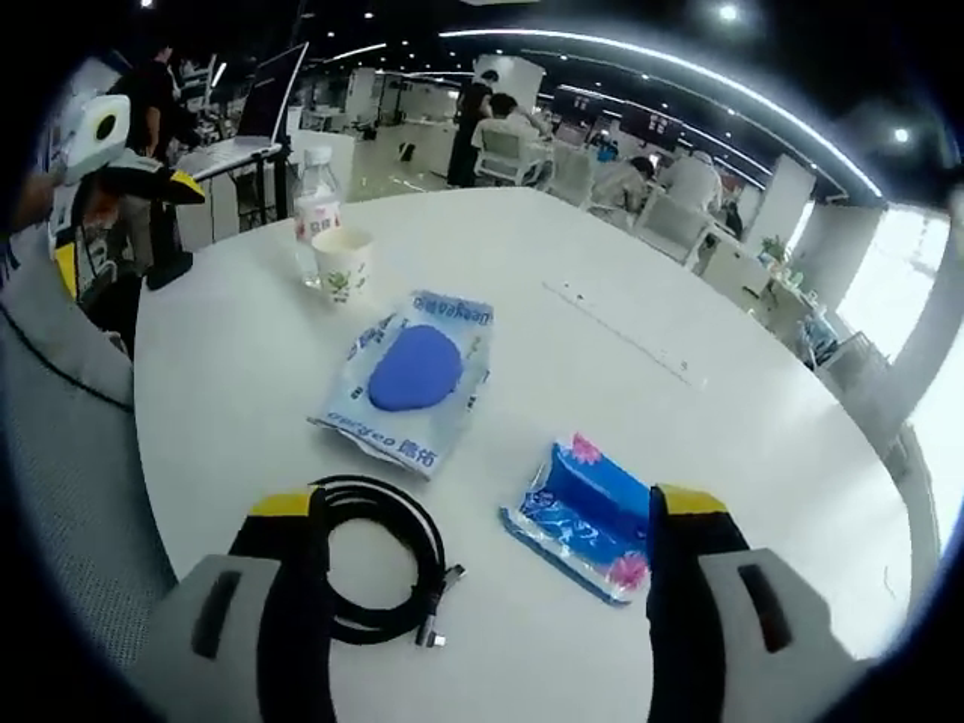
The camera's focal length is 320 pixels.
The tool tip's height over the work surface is 0.092 meters.
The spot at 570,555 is 0.000 meters above the work surface.
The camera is 0.215 meters above the work surface.
